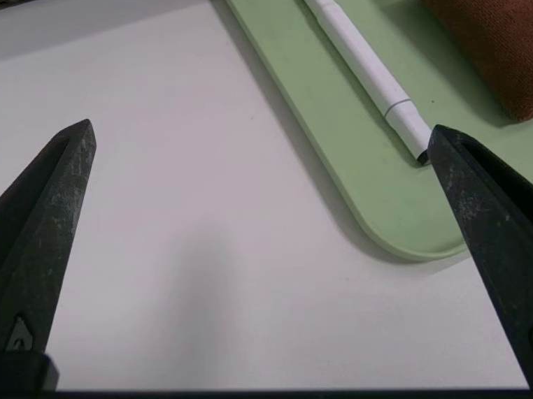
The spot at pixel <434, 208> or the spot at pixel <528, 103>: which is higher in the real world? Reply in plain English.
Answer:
Of the spot at pixel <434, 208> and the spot at pixel <528, 103>, the spot at pixel <528, 103> is higher.
